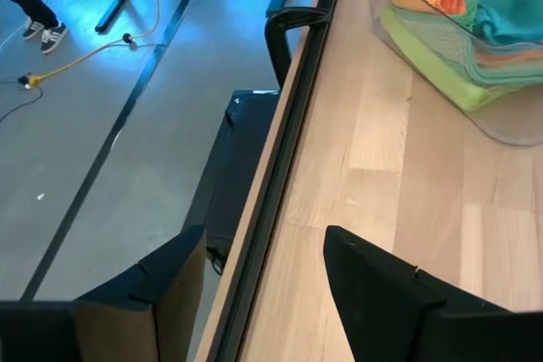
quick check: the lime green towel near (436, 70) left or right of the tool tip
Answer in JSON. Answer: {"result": "right"}
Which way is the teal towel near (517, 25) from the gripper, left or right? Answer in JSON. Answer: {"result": "right"}
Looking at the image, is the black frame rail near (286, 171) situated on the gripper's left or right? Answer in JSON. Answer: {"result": "right"}
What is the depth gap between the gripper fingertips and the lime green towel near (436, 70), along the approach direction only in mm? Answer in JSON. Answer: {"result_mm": 234}
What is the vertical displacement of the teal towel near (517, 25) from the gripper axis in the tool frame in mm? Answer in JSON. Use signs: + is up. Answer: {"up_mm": 90}
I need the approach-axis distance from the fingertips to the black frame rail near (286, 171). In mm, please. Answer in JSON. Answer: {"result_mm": 206}
